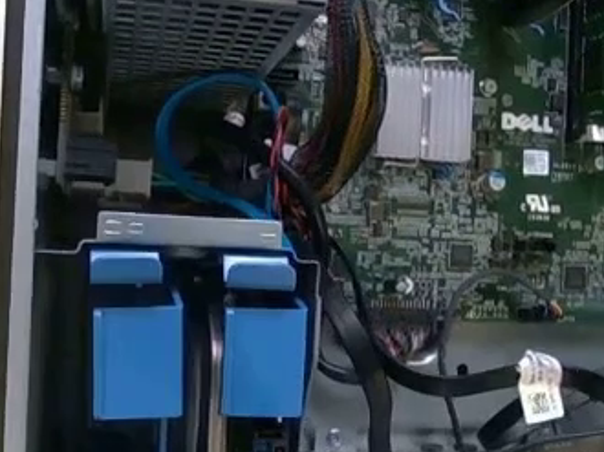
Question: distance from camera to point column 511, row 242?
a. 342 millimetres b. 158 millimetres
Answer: a

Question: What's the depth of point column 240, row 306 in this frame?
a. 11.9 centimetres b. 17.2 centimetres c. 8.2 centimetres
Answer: b

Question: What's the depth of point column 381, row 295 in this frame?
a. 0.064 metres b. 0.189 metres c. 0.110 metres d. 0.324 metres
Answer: d

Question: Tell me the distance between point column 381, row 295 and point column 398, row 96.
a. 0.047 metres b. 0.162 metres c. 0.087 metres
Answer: c

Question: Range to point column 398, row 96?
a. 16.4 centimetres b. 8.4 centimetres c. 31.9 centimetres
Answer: c

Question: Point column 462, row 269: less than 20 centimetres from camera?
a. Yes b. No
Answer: b

